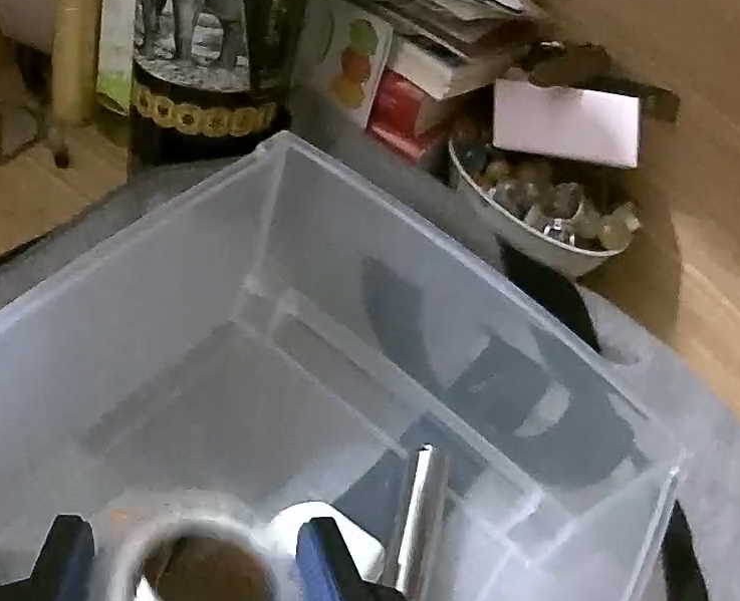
Can you tell how far pixel (711, 438) is from the camera, in meters?
0.291
quick q: pixel (167, 114) under 0.4 meters from the cam? True or false?
true
Which is nearer in depth, pixel (55, 599) or pixel (380, 100)?
pixel (55, 599)
Camera-to-pixel (132, 323) range, in meters?
0.175
checking depth order, pixel (675, 285) or pixel (526, 242) nearer the camera?
pixel (526, 242)
Kindly provide the distance between pixel (711, 438) and pixel (380, 100). I need it in meters.
0.239
Please estimate how far pixel (132, 323) lies from pixel (675, 285). I need it in meters.
0.320
Tell me how far it is between pixel (167, 114) and pixel (55, 599). I need it in meters.
0.213
